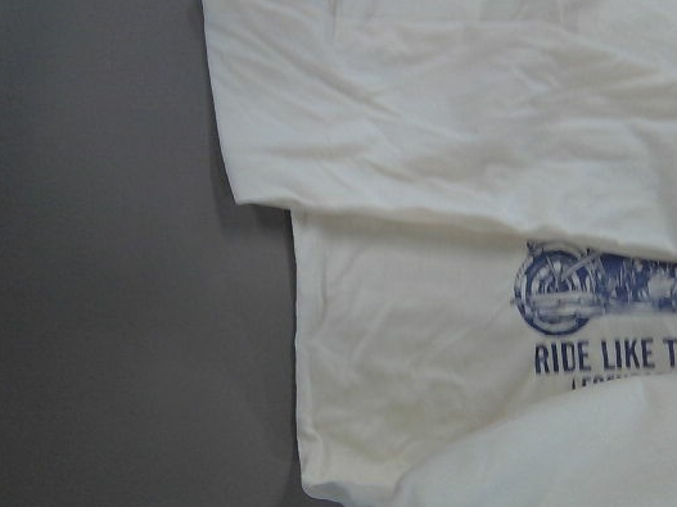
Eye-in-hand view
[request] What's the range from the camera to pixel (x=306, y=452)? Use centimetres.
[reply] 32.4
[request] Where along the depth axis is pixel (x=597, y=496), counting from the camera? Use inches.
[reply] 9.3
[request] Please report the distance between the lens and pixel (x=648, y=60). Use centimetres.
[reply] 37.7
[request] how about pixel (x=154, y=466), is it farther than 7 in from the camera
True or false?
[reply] True
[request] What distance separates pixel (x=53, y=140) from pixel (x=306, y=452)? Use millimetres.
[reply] 228
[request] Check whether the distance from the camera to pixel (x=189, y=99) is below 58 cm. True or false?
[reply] True
